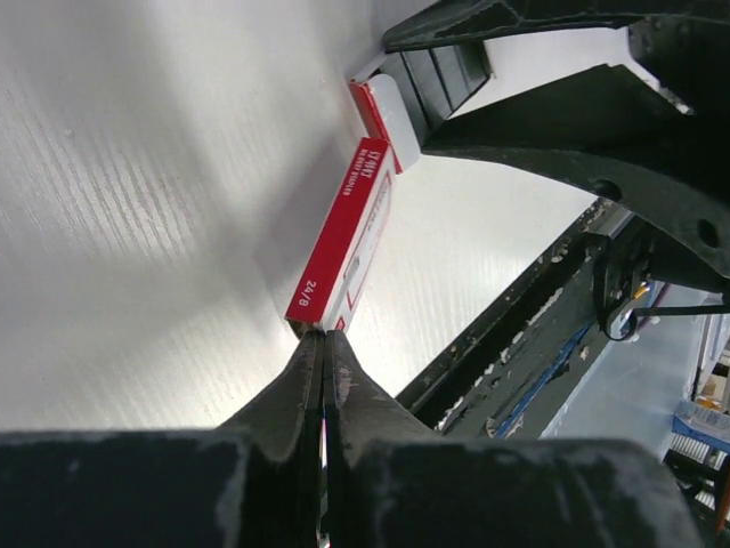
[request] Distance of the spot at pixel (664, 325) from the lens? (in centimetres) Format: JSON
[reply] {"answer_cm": 61.2}
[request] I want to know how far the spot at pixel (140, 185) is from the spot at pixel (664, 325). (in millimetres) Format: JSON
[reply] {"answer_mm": 643}
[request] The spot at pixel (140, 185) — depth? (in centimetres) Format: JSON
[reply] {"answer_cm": 13.1}
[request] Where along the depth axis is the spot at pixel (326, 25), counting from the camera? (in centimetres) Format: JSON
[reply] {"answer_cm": 16.2}
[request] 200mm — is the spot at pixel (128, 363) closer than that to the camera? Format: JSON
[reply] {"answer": true}
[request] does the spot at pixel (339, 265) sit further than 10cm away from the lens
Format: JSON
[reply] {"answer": true}
